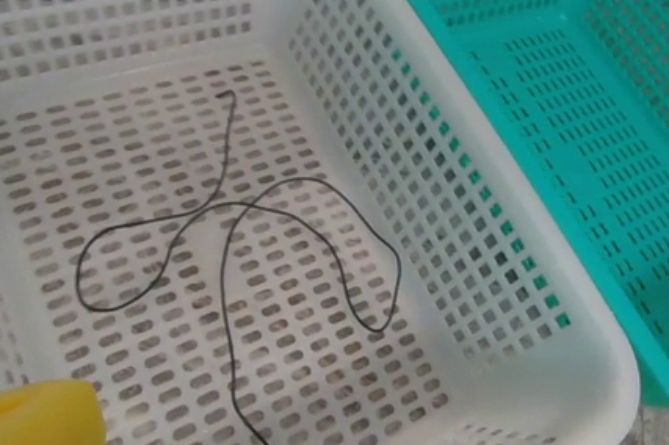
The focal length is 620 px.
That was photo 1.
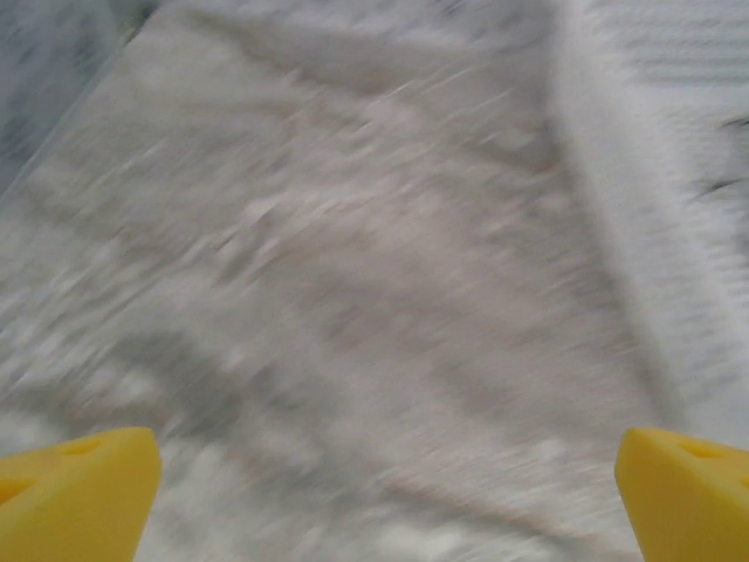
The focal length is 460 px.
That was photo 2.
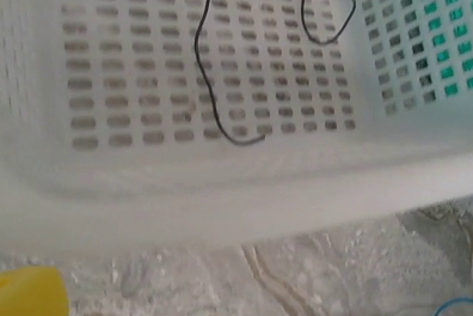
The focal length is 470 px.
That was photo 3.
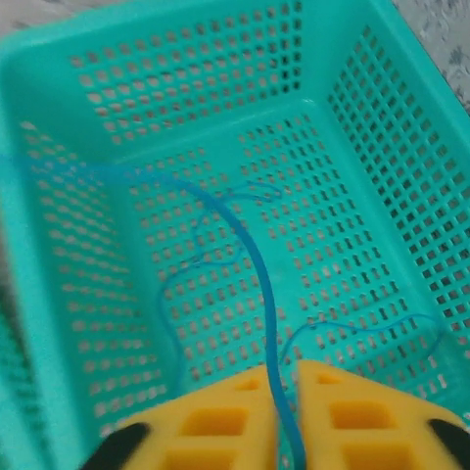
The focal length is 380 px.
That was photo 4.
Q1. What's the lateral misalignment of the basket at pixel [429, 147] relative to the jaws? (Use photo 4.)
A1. For the basket at pixel [429, 147]: 10 cm right.

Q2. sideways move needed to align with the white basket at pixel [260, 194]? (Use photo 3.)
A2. That's 1 cm left.

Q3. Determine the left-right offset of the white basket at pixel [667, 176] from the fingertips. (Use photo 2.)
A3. That's 13 cm right.

